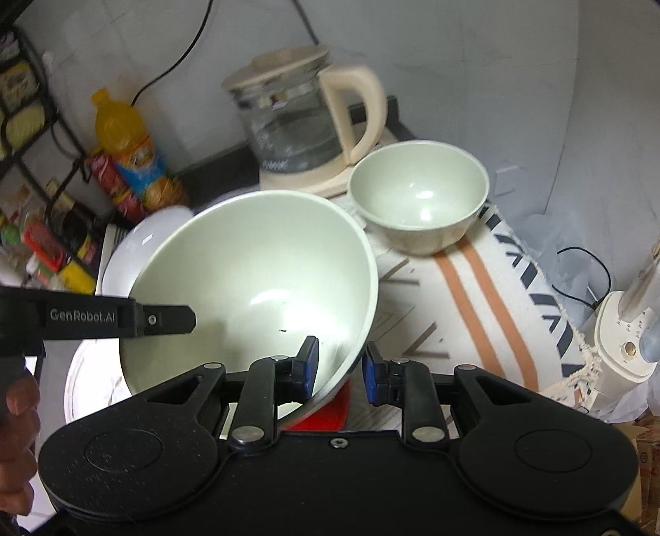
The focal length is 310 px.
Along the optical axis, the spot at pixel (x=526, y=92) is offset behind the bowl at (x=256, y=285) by 13 in.
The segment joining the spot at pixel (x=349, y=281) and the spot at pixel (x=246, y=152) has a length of 18 in.
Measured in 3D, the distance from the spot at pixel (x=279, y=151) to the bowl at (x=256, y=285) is 9 in.
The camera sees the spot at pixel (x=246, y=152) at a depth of 20 in.
